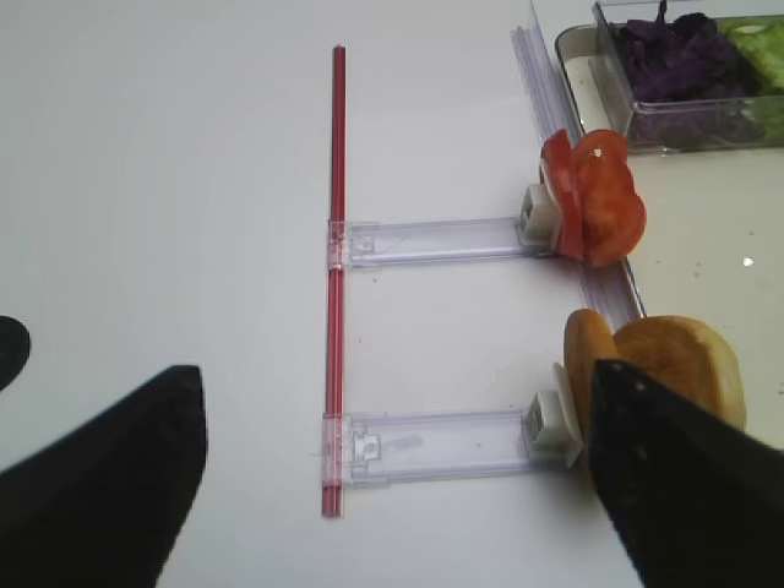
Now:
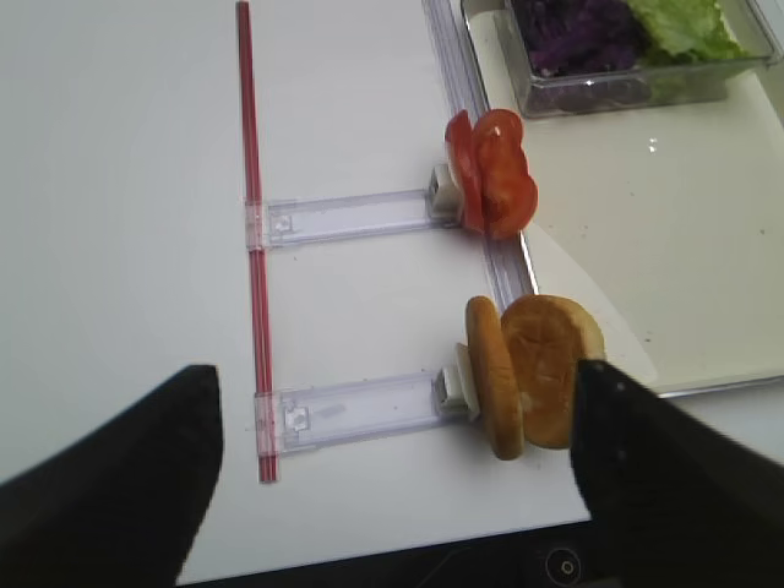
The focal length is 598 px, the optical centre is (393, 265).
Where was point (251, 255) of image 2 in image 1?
[331, 274]
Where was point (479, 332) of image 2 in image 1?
[584, 343]
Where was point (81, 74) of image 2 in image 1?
[183, 105]
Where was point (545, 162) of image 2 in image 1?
[648, 196]
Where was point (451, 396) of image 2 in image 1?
[548, 425]
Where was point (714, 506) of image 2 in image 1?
on the gripper
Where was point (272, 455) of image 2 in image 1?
[337, 485]
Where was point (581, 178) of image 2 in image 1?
[690, 213]
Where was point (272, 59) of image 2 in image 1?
[364, 96]
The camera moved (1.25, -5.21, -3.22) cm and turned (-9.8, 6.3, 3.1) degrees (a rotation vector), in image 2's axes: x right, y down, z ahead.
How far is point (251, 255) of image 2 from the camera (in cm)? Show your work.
In image 1: (331, 274)
Lens distortion: small
With the camera's turn undone = (331, 274) rotated by (9.8, -6.3, -3.1) degrees = (260, 175)
Parallax in y = 175 - 255 = -80 px
Pixels from centre = 175 - 265 = -90 px
Depth = (focal length · move down - pixels from centre · move ahead) / parallax = (598 · (-5.21) - (-90) · (-3.22)) / (-80) = (-3115.58 - 289.8) / (-80) = -3405.38 / (-80) = 42.6 cm
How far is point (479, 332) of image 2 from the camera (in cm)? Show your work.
In image 1: (584, 343)
Lens distortion: small
With the camera's turn undone = (584, 343) rotated by (9.8, -6.3, -3.1) degrees = (514, 231)
Parallax in y = 231 - 332 = -101 px
Pixels from centre = 231 - 265 = -34 px
Depth = (focal length · move down - pixels from centre · move ahead) / parallax = (598 · (-5.21) - (-34) · (-3.22)) / (-101) = (-3115.58 - 109.48) / (-101) = -3225.06 / (-101) = 31.9 cm
